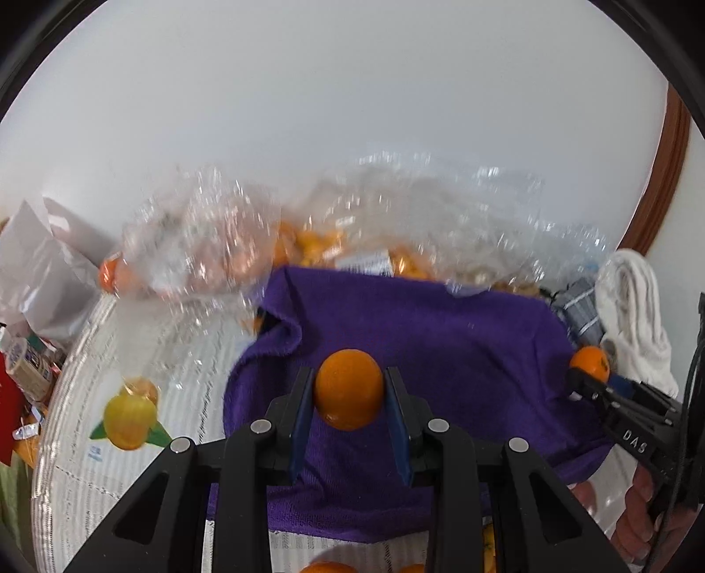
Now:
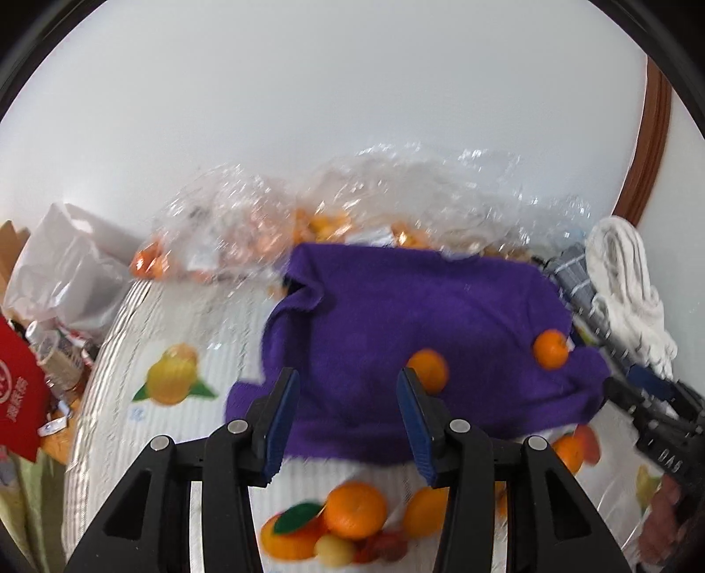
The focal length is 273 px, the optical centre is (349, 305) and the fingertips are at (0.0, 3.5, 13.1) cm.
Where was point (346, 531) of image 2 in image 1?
out of view
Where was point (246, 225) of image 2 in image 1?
[221, 240]
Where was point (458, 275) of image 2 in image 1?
[462, 311]
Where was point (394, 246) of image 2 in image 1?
[391, 274]
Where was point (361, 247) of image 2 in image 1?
[353, 274]
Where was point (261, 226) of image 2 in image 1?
[237, 243]
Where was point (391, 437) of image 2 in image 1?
[372, 517]
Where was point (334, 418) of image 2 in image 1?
[312, 489]
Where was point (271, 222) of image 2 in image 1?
[249, 238]
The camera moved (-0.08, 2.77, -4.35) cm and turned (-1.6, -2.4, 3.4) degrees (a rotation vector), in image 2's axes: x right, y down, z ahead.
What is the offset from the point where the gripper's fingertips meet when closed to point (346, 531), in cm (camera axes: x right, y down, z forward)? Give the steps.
Match in image 1: out of view, so can't triangulate
Estimated depth ≈ 12.1 cm
Right of the camera ≈ -0.2 cm
Down from the camera ≈ 13.4 cm
Offset = (right, down, depth) - fingertips = (-0.2, 13.4, 12.1) - (0.0, 3.5, 13.1) = (-0.2, 9.9, -1.0) cm
Between the fingers? no
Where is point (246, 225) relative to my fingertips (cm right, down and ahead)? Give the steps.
Match in image 1: (221, 240)
Lens distortion: too large to triangulate
Estimated depth ≈ 27.0 cm
Right of the camera ≈ -11.1 cm
Down from the camera ≈ -8.6 cm
Offset = (right, down, depth) - fingertips = (-11.1, -8.6, 27.0) - (0.0, 3.5, 13.1) = (-11.1, -12.1, 13.9) cm
Between the fingers? no
